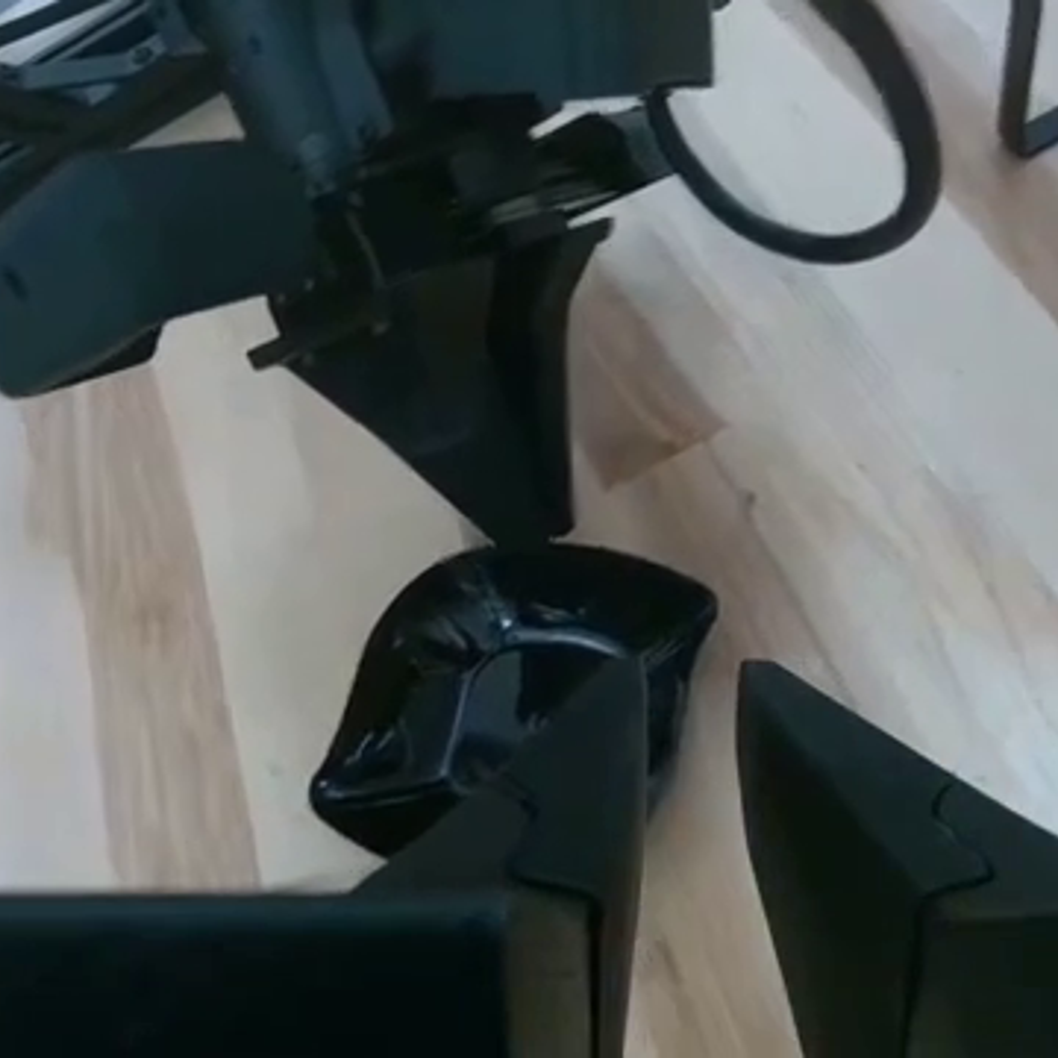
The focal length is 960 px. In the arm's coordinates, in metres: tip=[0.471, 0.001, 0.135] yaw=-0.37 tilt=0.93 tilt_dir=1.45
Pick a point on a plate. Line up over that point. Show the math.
Plate: at (512, 692)
Spot straight below the gripper: (830, 890)
Error right in the picture ≈ -0.068 m
Error up in the picture ≈ 0.046 m
Picture right, in the arm's axes = (cos(yaw), sin(yaw)) = (cos(-0.37), sin(-0.37)) = (0.932, -0.362)
Picture up, in the arm's axes = (-sin(yaw), cos(yaw)) = (0.362, 0.932)
Move = error right × picture right + error up × picture up = -0.068 × (0.932, -0.362) + 0.046 × (0.362, 0.932) = (-0.047, 0.067) m
Target = tip + move = (0.471, 0.001) + (-0.047, 0.067) = (0.424, 0.068) m
Length of the move = √((-0.047)² + 0.067²) = 0.082 m
Lined up already (within 0.02 m)? 0.082 ≥ 0.02, so no
